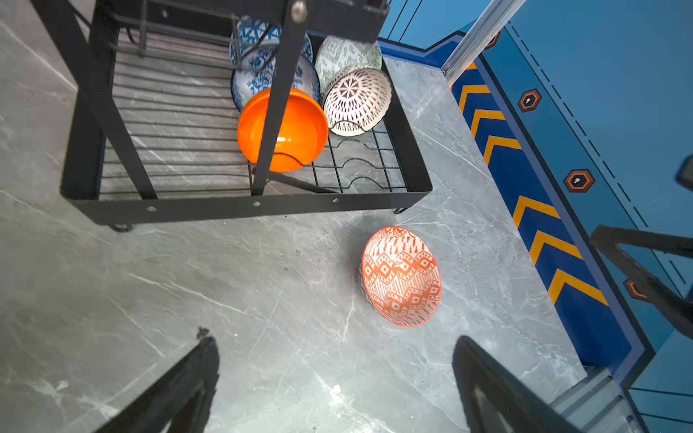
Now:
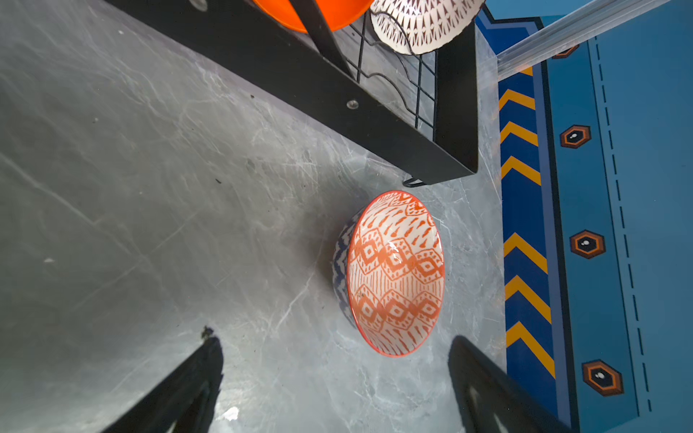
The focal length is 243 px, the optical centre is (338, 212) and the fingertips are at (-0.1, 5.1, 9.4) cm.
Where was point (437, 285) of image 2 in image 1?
[434, 272]
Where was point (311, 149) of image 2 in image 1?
[326, 226]
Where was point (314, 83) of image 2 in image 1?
[312, 202]
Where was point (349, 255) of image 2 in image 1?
[367, 279]
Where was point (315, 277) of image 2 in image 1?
[356, 298]
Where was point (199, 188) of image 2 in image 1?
[279, 276]
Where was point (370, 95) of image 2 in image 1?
[343, 192]
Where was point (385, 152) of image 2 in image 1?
[368, 207]
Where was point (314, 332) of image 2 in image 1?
[367, 331]
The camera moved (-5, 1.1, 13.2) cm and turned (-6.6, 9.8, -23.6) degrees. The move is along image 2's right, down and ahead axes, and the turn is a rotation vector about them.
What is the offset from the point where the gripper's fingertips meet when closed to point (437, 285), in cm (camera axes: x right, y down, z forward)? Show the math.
Same point in image 1: (434, 272)
Lens distortion: small
With the camera's turn undone = (434, 272) rotated by (6.6, -9.8, 23.6) degrees = (364, 265)
Shift in x = 364 - 437 = -73 px
Pixels from centre = 364 - 338 = 26 px
Depth = (focal length × move right - pixels from centre × move ahead) / shift = (243 × (-5) - 26 × 13.2) / (-73) = (-1215 - 343.2) / (-73) = -1558.2 / (-73) = 21.3 cm
Right of the camera ≈ 8.8 cm
Down from the camera ≈ 6.1 cm
Offset = (right, down, depth) - fingertips = (8.8, 6.1, 21.3) - (-0.1, 5.1, 9.4) = (8.9, 1.0, 11.9) cm
Between the fingers? no
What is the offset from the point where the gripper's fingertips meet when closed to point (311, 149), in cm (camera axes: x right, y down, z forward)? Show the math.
Same point in image 1: (326, 226)
Lens distortion: small, but non-square pixels can throw off triangulation
Estimated depth ≈ 21.4 cm
Right of the camera ≈ -2.4 cm
Down from the camera ≈ -5.2 cm
Offset = (right, down, depth) - fingertips = (-2.4, -5.2, 21.4) - (-0.1, 5.1, 9.4) = (-2.3, -10.3, 12.0) cm
Between the fingers? no
